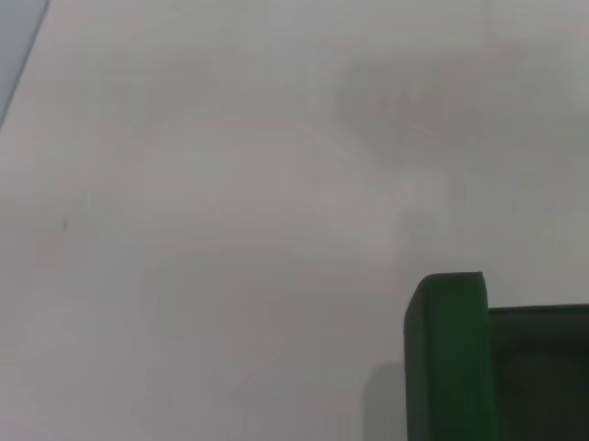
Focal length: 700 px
[request] How far into the scene is the spot at pixel (569,26), counting from the camera? Don't use digits.
[reply] three hundred thirty-five millimetres
[request] Could you check if the spot at pixel (273,343) is closer to the camera than 260 millimetres? True or false?
[reply] false
[request] nearer the camera? the spot at pixel (392,189) or the spot at pixel (283,21)
[reply] the spot at pixel (392,189)
